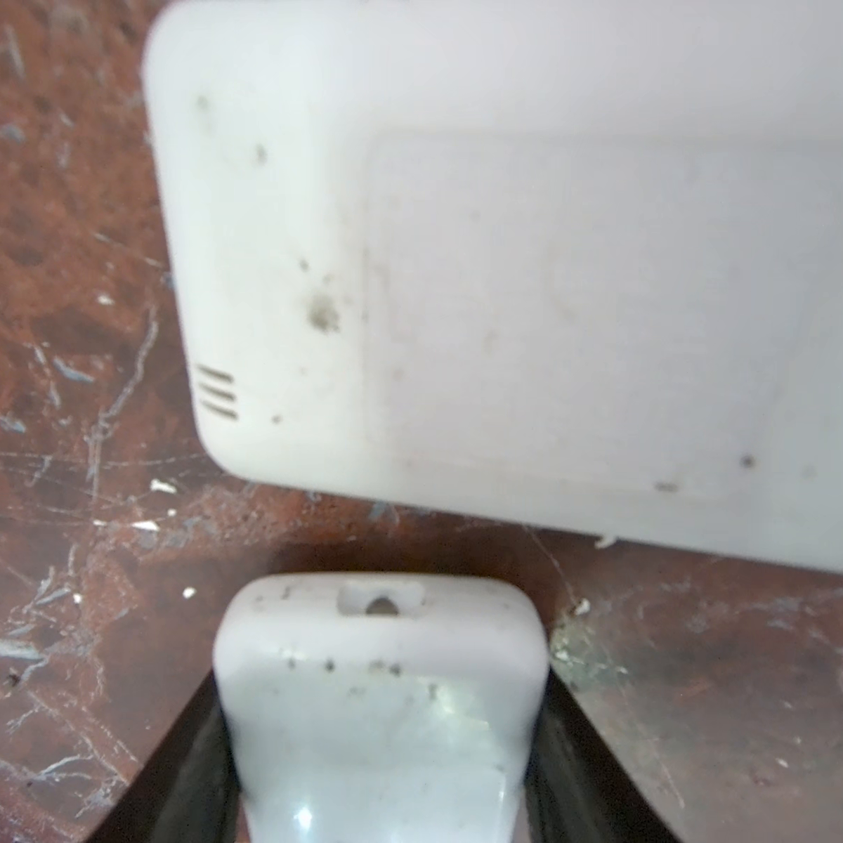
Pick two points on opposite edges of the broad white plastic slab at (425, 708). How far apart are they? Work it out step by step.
Real span ≈ 5.4 cm
Edge pixels: (223, 708), (539, 708)
Span in the image = 539 - 223 = 316 px
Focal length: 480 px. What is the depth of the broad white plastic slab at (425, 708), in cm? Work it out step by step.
Depth = focal length · real span / span in the image = 480 · 5.4 / 316 = 8.2 cm
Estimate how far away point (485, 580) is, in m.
0.082
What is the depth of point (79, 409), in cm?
8.7
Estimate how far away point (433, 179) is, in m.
0.045
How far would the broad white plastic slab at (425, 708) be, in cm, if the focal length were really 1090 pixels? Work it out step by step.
Depth = focal length · real span / span in the image = 1090 · 5.4 / 316 = 18.6 cm
